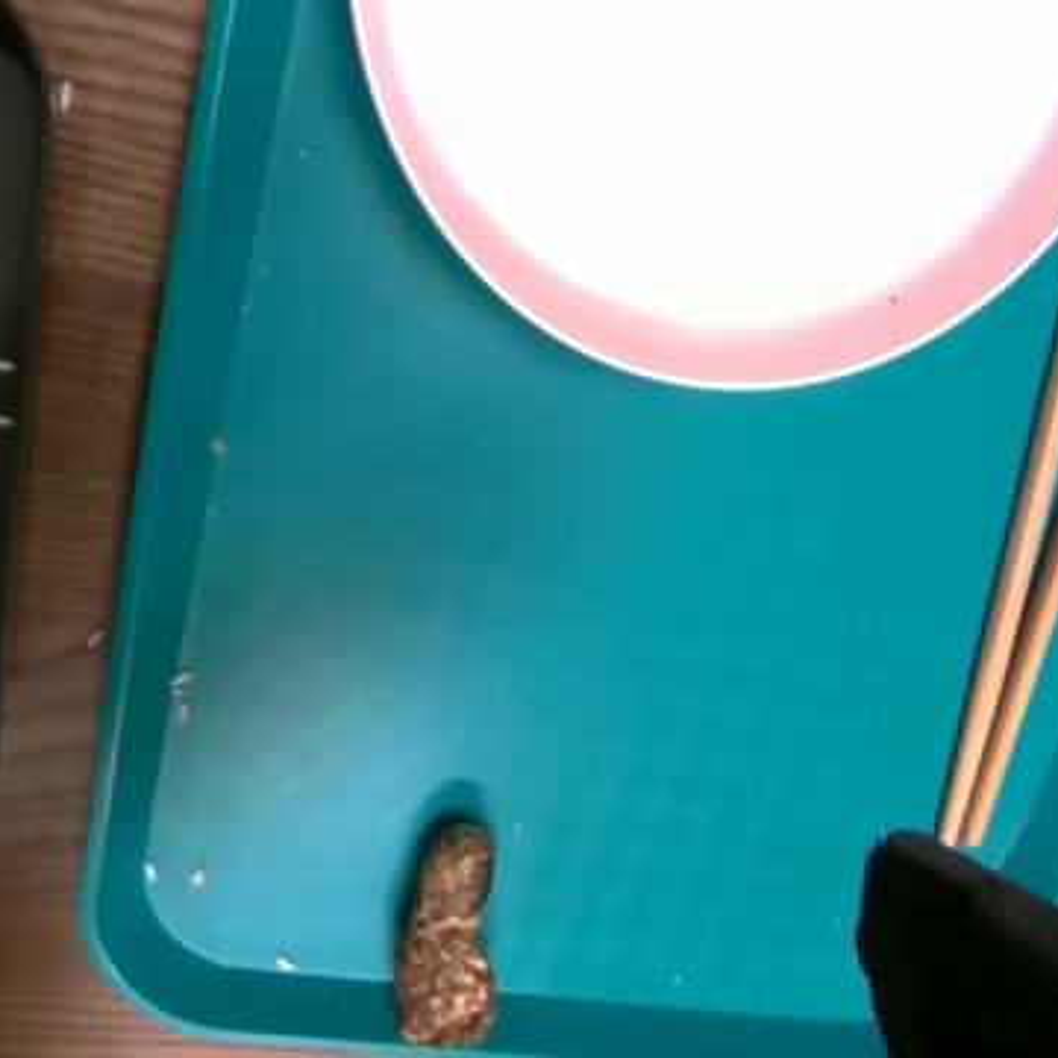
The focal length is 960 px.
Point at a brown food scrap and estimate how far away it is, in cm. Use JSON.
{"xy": [448, 941], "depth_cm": 26.5}
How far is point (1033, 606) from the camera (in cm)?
27.9
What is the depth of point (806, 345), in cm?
23.3
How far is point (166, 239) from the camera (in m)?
0.222
